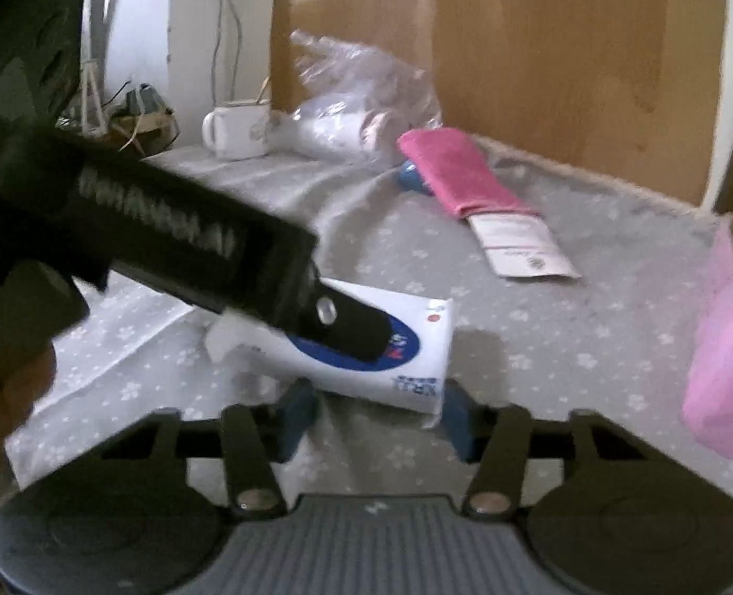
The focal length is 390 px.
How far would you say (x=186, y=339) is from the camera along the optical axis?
189 mm

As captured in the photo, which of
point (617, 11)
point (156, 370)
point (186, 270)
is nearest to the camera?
point (186, 270)

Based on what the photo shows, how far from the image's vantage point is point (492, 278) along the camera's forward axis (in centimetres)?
25.4

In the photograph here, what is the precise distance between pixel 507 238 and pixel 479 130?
0.943 feet

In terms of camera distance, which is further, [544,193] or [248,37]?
[248,37]

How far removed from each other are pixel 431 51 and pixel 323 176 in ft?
0.861

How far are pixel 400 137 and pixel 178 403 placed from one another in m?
0.391

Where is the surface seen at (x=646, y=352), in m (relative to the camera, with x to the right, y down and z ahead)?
(0.166, 0.033, 0.188)

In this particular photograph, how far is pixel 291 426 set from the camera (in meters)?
0.101

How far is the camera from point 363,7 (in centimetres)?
49.3

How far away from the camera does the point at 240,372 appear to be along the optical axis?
0.173m

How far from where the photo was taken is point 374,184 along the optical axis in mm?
383

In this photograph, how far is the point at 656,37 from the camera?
294 millimetres

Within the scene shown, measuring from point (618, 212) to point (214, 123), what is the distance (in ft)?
1.832

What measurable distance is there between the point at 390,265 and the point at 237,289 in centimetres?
19.4

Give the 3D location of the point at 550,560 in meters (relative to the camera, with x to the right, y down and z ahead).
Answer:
(0.025, 0.036, 0.040)

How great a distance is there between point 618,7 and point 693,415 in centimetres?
46.6

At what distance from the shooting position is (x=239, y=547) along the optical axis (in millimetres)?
45

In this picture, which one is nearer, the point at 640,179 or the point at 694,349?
the point at 694,349

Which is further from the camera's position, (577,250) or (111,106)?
(111,106)

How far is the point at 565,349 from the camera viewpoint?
7.54 inches

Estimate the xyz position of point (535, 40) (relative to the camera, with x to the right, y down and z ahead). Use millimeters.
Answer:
(215, -329, 389)

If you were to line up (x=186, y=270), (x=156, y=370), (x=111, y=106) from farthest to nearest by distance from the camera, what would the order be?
(x=111, y=106), (x=156, y=370), (x=186, y=270)
